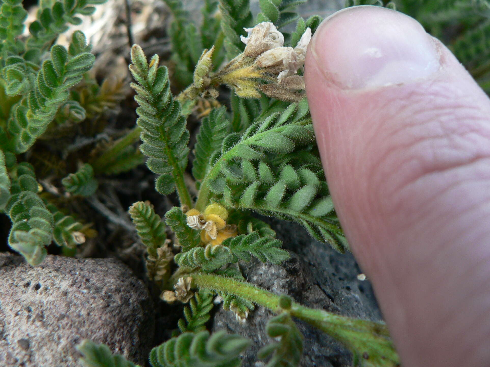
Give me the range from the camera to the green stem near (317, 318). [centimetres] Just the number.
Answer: 7.2
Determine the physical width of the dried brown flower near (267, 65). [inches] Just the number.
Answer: 0.4
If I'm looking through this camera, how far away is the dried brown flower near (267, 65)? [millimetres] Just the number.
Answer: 79
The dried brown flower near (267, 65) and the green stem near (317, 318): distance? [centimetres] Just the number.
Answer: 3.0
